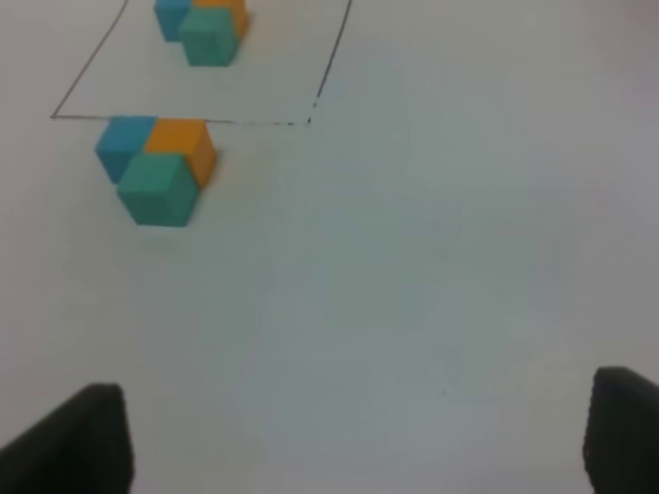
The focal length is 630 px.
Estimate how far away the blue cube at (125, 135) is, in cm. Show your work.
Physical span: about 4.9 cm
Opposite edges: (106, 169), (137, 116)
Span in the image = sqrt((137 - 106)^2 + (169 - 116)^2) = 61 px
Depth = focal length * physical span / span in the image = 630 * 4.9 / 61 = 50.6 cm
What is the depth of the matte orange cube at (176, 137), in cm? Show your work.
Physical span: about 5.3 cm
Opposite edges: (156, 124), (214, 163)
Span in the image = sqrt((214 - 156)^2 + (163 - 124)^2) = 70 px
Depth = focal length * physical span / span in the image = 630 * 5.3 / 70 = 47.7 cm
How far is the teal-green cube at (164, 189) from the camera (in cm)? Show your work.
Physical span: about 6.0 cm
Opposite edges: (117, 189), (198, 189)
Span in the image = 198 - 117 = 81 px
Depth = focal length * physical span / span in the image = 630 * 6.0 / 81 = 46.7 cm
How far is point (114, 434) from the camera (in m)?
0.112
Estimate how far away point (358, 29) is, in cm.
61.7
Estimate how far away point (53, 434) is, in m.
0.095
